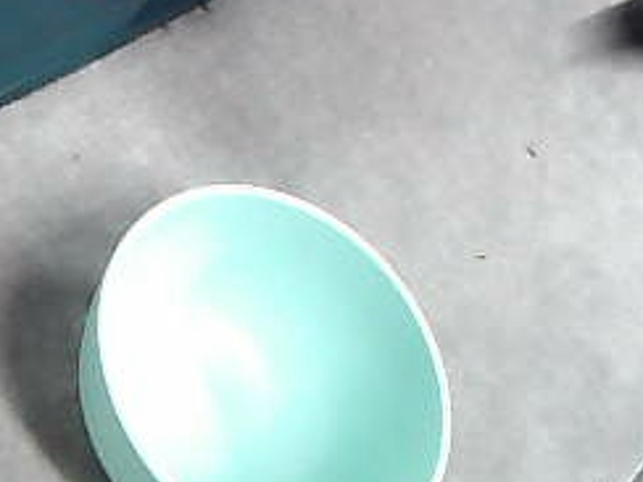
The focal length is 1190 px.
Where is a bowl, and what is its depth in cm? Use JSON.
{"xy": [267, 375], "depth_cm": 41.6}
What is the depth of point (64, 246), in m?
0.40
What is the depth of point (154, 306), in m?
0.40
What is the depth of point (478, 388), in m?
0.47
